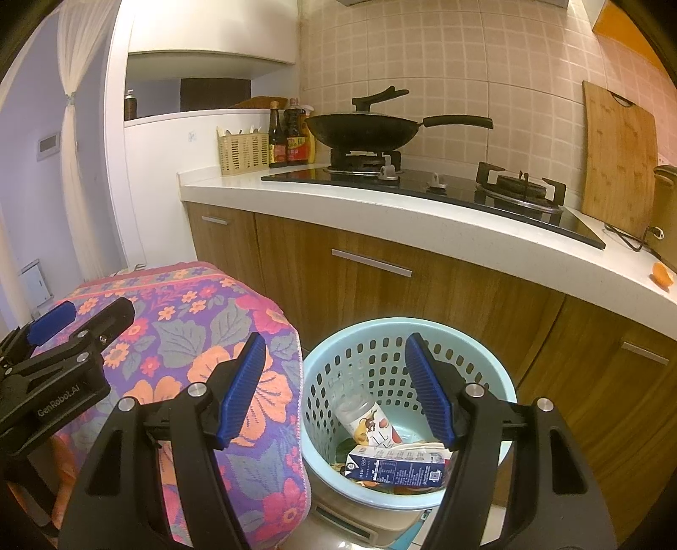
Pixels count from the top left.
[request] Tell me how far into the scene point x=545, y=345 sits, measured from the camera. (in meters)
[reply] Approx. 0.279 m
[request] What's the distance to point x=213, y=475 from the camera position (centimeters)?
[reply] Approx. 4.5 cm
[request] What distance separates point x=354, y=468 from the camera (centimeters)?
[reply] Approx. 27.7 cm
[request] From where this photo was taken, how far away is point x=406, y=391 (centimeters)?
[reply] Approx. 42.1 cm
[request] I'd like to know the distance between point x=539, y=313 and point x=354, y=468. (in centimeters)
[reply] Approx. 32.5 cm
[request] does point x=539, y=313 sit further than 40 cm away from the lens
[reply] No
